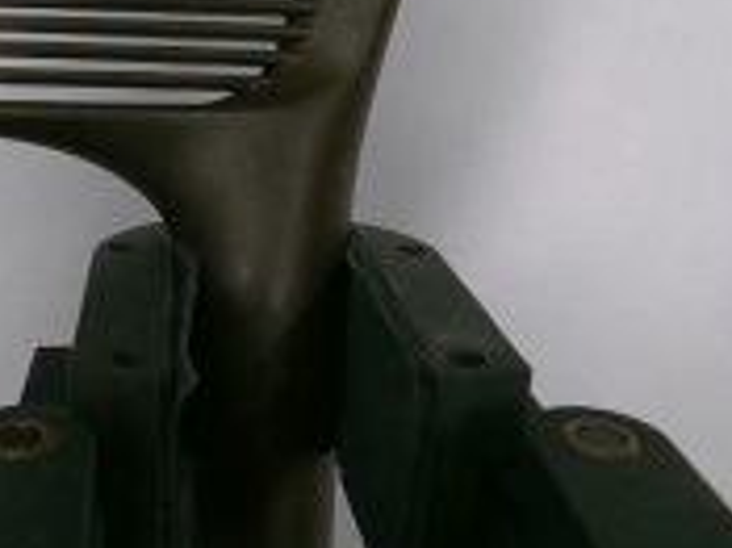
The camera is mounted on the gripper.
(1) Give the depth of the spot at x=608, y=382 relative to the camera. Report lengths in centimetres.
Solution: About 14.6 centimetres
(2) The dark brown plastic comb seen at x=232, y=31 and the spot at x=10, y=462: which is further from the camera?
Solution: The dark brown plastic comb seen at x=232, y=31
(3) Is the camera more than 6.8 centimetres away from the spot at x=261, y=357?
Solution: Yes
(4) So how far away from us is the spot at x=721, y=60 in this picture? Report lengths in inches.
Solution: About 5.8 inches
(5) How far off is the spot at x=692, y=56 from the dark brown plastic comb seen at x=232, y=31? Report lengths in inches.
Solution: About 3.2 inches
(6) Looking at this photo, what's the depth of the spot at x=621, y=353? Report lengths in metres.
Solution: About 0.146 metres
